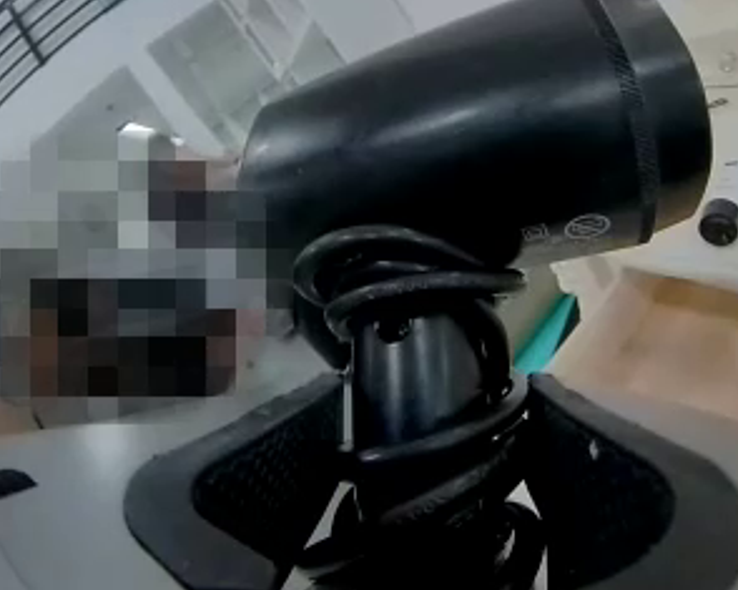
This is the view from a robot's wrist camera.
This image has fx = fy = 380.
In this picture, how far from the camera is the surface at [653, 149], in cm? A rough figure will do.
~6 cm

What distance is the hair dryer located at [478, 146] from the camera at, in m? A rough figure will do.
~0.07 m

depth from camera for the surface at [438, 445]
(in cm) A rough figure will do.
~8 cm

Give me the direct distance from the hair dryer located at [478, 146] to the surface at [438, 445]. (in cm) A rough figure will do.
~7 cm

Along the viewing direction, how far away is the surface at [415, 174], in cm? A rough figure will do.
~8 cm

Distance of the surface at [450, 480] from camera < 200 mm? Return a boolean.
true

